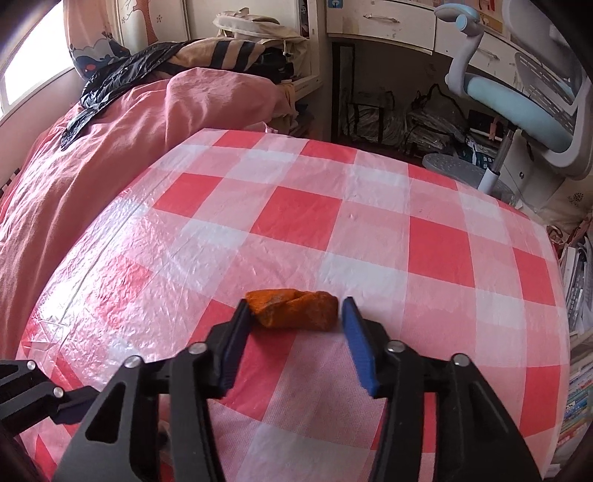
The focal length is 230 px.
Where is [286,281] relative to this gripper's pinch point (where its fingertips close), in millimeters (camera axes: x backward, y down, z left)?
(-6, -17, 7)

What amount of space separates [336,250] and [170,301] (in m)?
0.11

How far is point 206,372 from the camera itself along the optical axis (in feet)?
0.22

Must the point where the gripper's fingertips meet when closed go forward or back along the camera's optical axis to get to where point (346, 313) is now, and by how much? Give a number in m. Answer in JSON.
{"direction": "back", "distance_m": 0.021}

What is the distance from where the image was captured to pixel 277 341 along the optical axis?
113 millimetres

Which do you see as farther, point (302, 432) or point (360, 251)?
point (360, 251)

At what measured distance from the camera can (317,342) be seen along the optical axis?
11.2 cm

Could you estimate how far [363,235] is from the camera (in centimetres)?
15.3

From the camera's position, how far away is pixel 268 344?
4.43 inches

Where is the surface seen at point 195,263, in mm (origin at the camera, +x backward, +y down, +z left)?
(-144, 10, 68)

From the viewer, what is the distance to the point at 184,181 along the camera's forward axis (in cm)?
20.4

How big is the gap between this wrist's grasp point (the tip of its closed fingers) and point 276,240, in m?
0.05

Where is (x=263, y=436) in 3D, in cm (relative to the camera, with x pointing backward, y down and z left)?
(-8.2, 9.0, 1.6)

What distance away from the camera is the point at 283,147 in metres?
0.23

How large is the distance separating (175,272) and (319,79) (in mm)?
870

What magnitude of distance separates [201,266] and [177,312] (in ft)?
0.12

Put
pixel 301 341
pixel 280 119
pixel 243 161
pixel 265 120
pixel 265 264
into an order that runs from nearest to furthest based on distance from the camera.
pixel 301 341 < pixel 265 264 < pixel 243 161 < pixel 265 120 < pixel 280 119

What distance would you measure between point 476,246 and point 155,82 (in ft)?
1.95

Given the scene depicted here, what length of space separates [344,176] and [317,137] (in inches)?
33.65

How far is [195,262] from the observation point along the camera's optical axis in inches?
5.72

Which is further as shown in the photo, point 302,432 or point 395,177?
point 395,177

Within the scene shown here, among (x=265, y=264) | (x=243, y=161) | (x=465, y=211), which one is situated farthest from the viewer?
(x=243, y=161)

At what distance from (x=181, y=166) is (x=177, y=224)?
97 millimetres

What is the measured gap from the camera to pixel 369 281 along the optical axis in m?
0.13

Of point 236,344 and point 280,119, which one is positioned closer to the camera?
point 236,344

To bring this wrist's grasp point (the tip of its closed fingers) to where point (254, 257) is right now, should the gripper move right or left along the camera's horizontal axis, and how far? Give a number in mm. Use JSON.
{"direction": "left", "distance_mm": 28}

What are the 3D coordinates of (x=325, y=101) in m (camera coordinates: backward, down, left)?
(-0.846, -0.650, -0.128)
